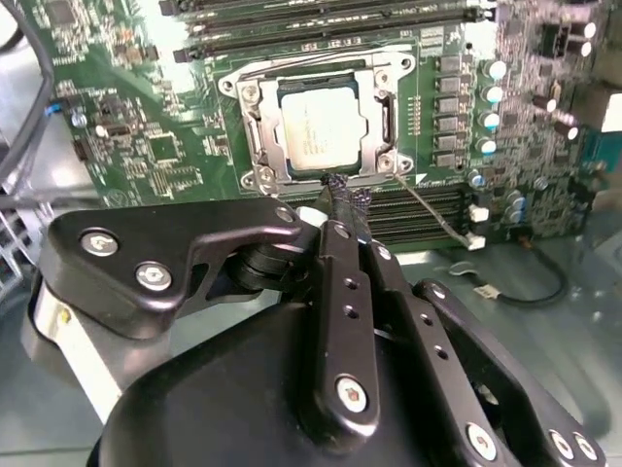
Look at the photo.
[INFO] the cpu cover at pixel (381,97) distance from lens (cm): 20.4
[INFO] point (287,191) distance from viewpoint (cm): 23.4
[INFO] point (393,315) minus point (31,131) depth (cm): -8.6
